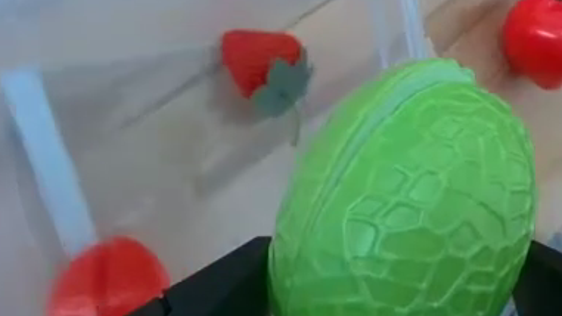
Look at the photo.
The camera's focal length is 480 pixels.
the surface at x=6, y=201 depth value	7.6 in
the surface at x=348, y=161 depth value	3.3 in
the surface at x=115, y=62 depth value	8.0 in
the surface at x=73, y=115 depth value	7.8 in
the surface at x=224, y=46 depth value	8.6 in
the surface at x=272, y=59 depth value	8.4 in
